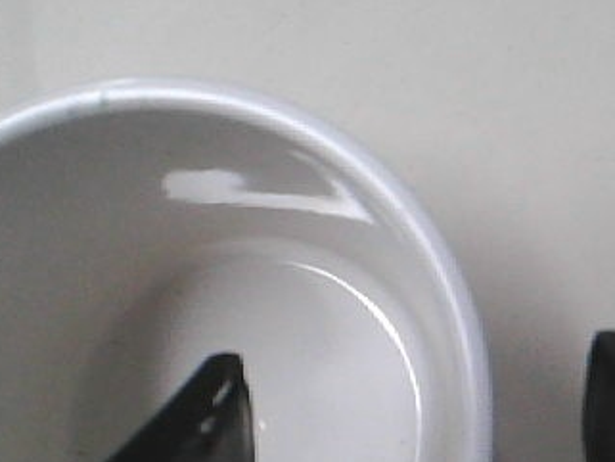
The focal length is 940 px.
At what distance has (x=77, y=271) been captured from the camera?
0.581 ft

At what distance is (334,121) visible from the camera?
22.4 centimetres

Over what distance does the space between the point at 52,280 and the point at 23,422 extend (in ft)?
0.099

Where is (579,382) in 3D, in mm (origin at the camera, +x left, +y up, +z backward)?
(-59, -33, -205)

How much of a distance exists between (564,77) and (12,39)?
0.442ft

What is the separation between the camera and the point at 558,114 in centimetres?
21.8

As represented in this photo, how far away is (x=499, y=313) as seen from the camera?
21.0cm

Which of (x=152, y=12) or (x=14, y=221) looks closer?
(x=14, y=221)

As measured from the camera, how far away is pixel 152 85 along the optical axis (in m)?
0.136

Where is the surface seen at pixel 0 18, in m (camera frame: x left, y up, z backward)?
(0.075, 0.053, -0.239)

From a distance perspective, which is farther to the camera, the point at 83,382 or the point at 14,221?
the point at 83,382

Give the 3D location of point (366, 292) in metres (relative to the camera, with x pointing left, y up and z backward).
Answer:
(-0.013, -0.014, -0.214)

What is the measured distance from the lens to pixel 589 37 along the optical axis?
221 mm

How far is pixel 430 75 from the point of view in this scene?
22.4cm

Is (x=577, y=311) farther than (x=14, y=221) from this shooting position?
Yes

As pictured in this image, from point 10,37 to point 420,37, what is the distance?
10.0 cm

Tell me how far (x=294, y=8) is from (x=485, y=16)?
0.155 feet

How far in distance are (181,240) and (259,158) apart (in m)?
0.049

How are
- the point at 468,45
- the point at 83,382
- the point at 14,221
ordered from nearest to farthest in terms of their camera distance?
1. the point at 14,221
2. the point at 83,382
3. the point at 468,45

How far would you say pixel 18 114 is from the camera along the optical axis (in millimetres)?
135

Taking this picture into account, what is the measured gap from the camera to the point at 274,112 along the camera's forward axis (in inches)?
5.22

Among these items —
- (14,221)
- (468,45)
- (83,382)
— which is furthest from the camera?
(468,45)

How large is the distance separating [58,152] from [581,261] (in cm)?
12.1
